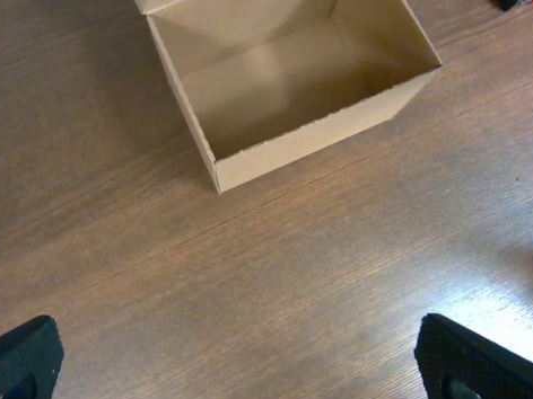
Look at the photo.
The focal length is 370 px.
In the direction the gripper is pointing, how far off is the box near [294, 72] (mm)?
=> 333 mm
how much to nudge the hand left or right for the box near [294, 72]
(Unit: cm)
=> Right by 5.3 cm
